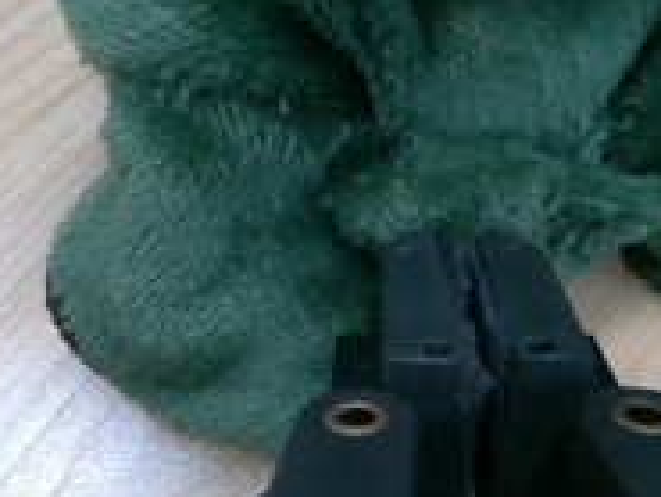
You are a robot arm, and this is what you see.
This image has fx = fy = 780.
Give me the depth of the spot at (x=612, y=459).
0.063 metres
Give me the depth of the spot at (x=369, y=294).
0.102 metres
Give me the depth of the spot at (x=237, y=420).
0.098 metres
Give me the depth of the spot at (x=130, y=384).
0.101 metres
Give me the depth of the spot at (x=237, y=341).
0.096 metres
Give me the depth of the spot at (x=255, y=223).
0.098 metres
